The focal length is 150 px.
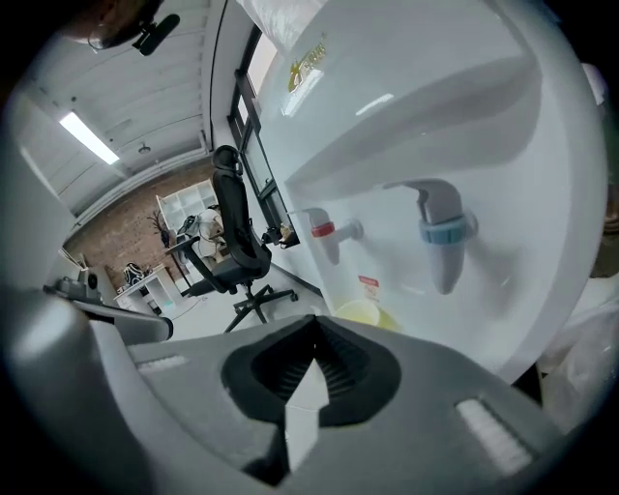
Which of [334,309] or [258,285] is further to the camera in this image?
[258,285]

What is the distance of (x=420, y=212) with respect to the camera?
9.7cm

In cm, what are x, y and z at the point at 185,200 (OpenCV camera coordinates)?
(-240.1, -83.3, 221.4)

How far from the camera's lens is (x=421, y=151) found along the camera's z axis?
0.07 metres

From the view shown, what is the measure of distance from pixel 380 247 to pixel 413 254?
0.121ft

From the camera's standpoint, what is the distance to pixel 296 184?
0.18m

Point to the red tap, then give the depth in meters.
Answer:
(327, 230), 0.141 meters

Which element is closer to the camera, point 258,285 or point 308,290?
point 308,290

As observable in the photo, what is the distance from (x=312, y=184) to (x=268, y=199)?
7.212 ft

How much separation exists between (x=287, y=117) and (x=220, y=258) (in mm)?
2453

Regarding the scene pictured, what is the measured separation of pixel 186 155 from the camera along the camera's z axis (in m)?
2.06

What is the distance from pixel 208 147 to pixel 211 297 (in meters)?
2.91

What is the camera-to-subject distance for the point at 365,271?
0.19 metres

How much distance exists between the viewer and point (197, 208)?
2341 mm

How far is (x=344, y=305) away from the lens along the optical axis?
237mm

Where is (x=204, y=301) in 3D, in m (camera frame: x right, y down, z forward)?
(-1.610, 0.859, 1.837)

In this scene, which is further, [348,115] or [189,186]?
[189,186]

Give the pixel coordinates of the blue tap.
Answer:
[441,232]

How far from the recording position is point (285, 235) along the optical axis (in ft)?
5.37
